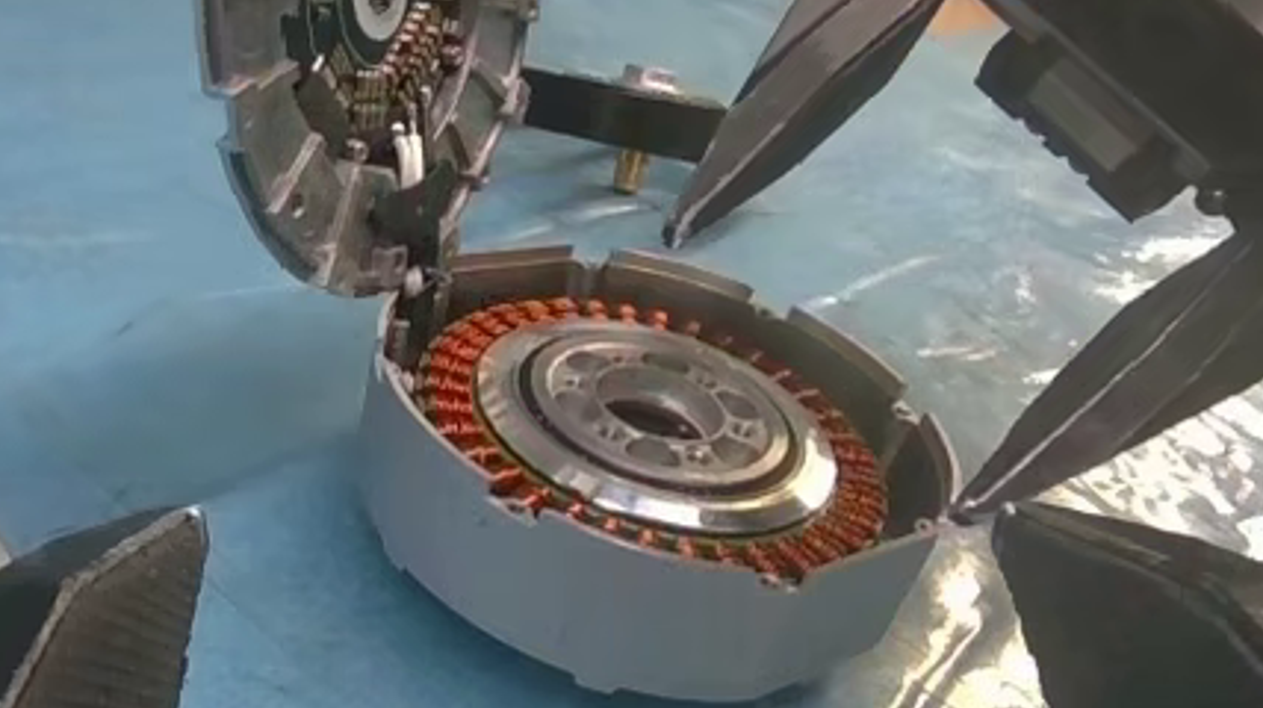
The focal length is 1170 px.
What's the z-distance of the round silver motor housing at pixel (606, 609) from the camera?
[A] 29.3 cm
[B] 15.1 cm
[B] 15.1 cm
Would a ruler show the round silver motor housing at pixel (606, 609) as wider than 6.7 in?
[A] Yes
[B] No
[B] No
